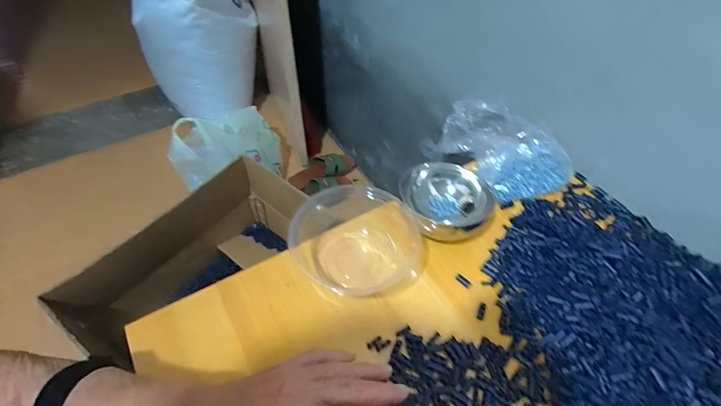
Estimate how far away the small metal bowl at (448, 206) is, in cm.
47.0
